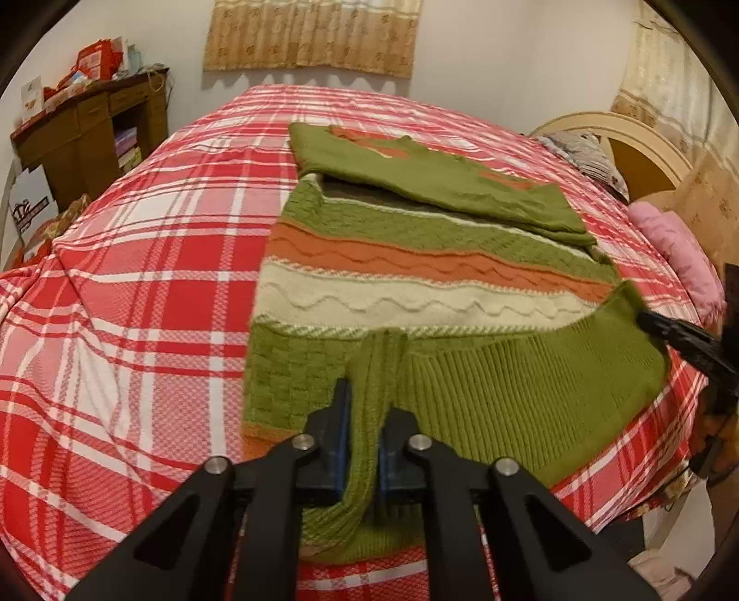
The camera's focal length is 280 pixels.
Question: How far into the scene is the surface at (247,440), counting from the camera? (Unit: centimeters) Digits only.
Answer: 10.0

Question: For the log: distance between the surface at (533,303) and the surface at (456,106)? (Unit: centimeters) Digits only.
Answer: 242.3

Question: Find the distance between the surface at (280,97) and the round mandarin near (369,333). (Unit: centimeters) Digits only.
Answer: No round mandarin visible

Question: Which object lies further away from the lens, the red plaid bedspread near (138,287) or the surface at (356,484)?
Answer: red plaid bedspread near (138,287)

